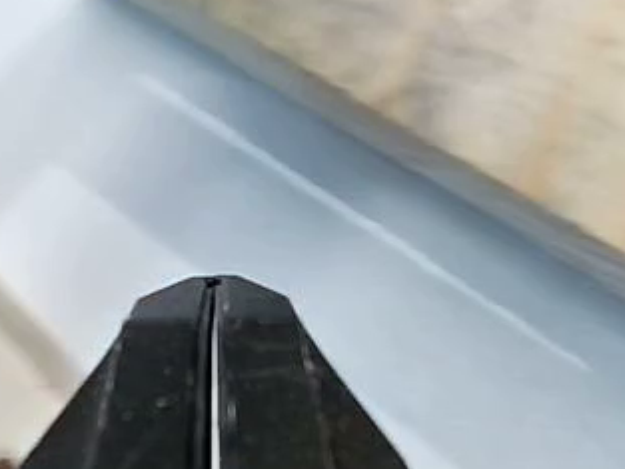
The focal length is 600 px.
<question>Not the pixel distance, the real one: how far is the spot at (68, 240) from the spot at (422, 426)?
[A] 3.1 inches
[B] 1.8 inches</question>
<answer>A</answer>
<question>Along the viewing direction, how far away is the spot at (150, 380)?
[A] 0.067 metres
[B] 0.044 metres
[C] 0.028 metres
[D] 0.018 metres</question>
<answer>A</answer>
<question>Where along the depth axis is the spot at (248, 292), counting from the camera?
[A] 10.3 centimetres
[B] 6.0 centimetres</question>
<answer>A</answer>
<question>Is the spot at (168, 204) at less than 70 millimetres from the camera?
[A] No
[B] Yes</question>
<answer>A</answer>
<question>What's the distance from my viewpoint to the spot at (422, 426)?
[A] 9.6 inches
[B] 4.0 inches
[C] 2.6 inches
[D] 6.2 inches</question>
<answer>B</answer>
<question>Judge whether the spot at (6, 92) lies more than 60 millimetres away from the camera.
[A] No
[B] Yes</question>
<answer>B</answer>
